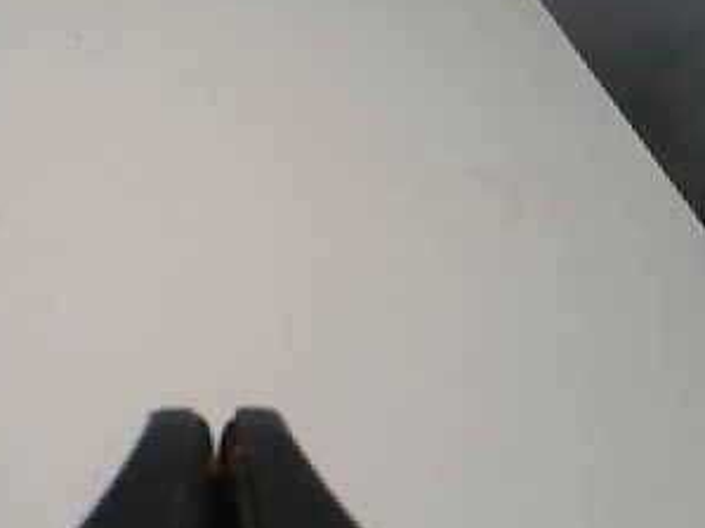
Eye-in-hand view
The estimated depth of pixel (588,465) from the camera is 0.394 meters.
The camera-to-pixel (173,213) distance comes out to 0.474 meters.
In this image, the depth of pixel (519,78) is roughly 0.630 meters.
